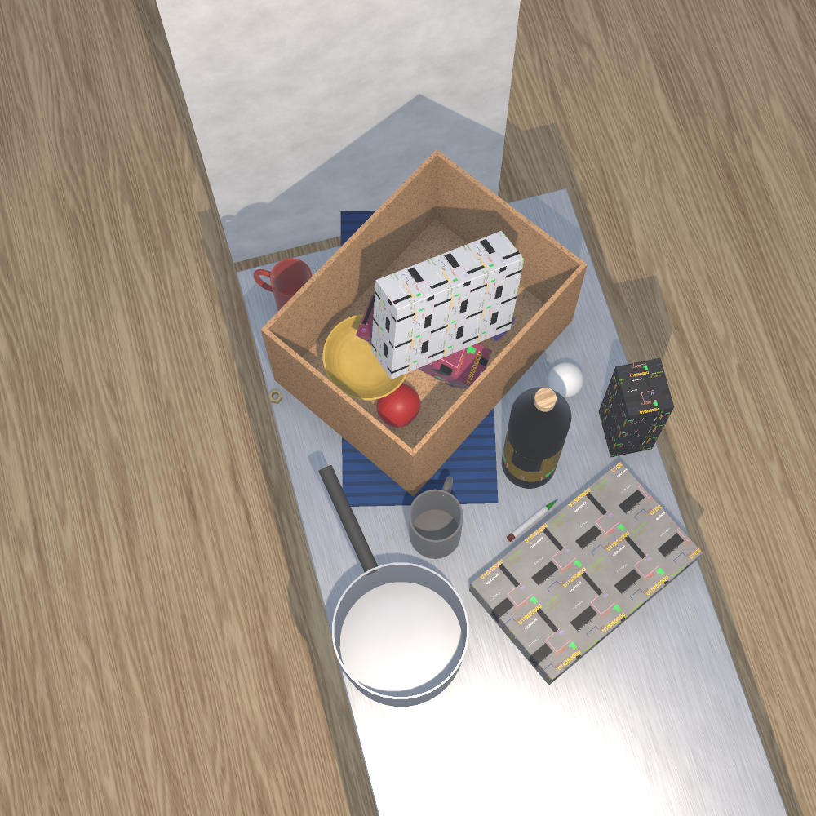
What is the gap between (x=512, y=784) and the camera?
2.079m

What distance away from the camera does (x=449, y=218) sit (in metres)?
2.332

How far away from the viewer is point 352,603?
2151 mm

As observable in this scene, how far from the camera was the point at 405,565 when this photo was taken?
207.8 centimetres

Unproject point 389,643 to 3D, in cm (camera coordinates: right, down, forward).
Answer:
(-2.8, 36.0, 214.4)

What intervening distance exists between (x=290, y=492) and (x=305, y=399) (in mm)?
682

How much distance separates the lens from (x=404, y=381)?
228.1 centimetres

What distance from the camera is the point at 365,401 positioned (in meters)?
2.270

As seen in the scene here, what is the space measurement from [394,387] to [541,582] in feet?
1.247

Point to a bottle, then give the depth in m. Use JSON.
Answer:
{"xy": [535, 436], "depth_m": 1.997}

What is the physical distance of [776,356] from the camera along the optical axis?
2.973 m

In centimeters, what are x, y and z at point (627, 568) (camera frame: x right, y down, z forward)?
(33.4, 24.3, 212.5)

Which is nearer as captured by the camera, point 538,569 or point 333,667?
point 538,569

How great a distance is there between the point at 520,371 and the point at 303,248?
95.8 cm

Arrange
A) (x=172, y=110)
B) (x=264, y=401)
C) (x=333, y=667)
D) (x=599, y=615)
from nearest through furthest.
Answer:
(x=599, y=615), (x=333, y=667), (x=264, y=401), (x=172, y=110)

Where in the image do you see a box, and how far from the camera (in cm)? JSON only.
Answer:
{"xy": [584, 572], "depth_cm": 212.4}

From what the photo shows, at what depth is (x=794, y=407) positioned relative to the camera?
2.935 metres

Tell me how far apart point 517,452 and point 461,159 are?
1.003 m

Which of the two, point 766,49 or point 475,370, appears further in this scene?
point 766,49
